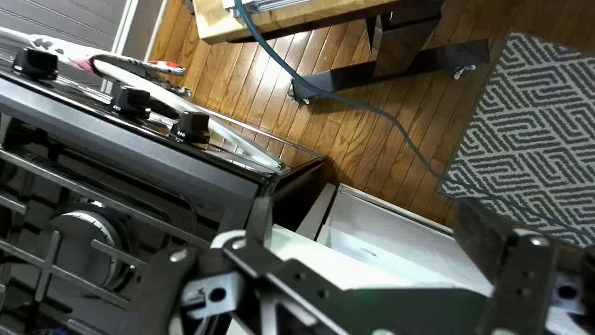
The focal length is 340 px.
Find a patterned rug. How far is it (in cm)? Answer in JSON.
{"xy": [525, 154], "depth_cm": 115.5}
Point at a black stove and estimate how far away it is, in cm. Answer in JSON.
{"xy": [116, 192], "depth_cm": 39.4}
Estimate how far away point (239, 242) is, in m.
0.12
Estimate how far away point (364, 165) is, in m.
1.25
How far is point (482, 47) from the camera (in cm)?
110.2
